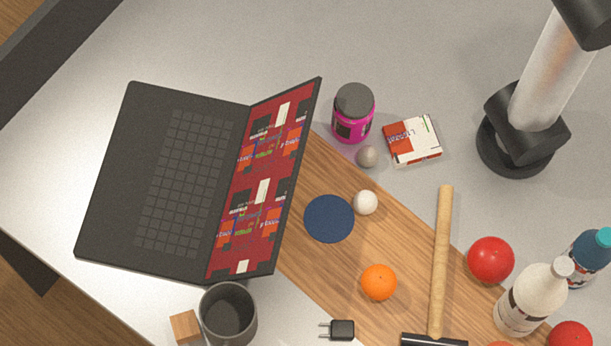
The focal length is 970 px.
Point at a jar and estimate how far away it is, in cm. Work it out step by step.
Pixel: (352, 113)
Edge pixels: (333, 109), (373, 117)
Size in the image = √((373 - 333)² + (117 - 109)²) = 41 px
Physical size ≈ 6.9 cm
Distance from the camera = focal length × physical size / size in the image = 970 × 6.9 / 41 = 163.2 cm
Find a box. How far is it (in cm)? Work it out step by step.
Pixel: (411, 141)
Edge pixels: (387, 148), (436, 134)
Size in the image = √((436 - 387)² + (148 - 134)²) = 51 px
Physical size ≈ 9.1 cm
Distance from the camera = focal length × physical size / size in the image = 970 × 9.1 / 51 = 173.1 cm
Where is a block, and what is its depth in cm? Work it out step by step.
Pixel: (185, 327)
Edge pixels: (172, 331), (197, 323)
Size in the image = √((197 - 172)² + (331 - 323)²) = 26 px
Physical size ≈ 4.2 cm
Distance from the camera = focal length × physical size / size in the image = 970 × 4.2 / 26 = 156.7 cm
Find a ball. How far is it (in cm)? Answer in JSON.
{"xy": [368, 156], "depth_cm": 169.6}
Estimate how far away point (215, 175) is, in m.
1.703
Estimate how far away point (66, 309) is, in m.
2.386
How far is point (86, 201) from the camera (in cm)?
169.3
